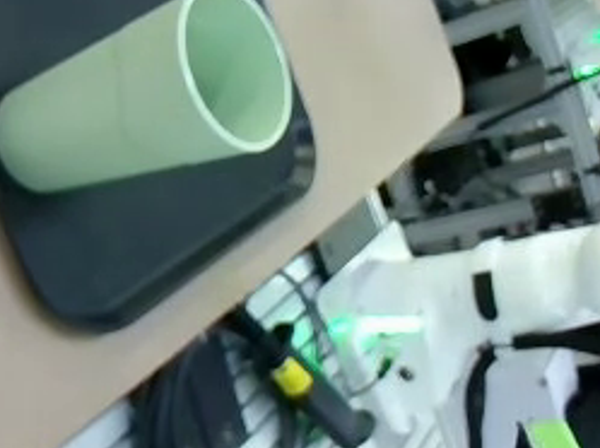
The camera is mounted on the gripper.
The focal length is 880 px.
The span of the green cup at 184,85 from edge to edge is 0.072 meters.
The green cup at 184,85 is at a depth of 0.394 meters.
